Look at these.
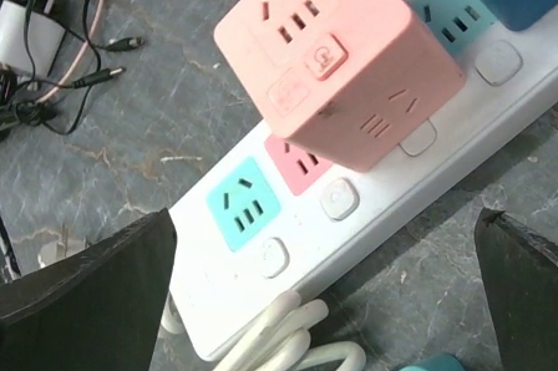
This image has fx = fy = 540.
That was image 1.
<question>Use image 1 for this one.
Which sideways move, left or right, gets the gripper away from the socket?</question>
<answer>Left</answer>
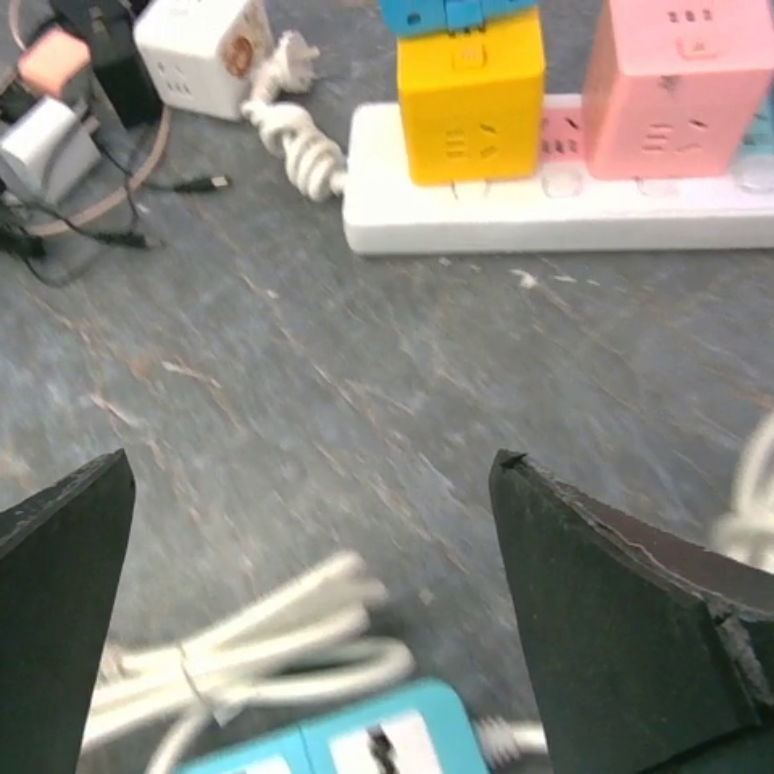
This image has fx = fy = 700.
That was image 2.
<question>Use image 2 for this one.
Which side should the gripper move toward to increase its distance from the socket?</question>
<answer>Left</answer>
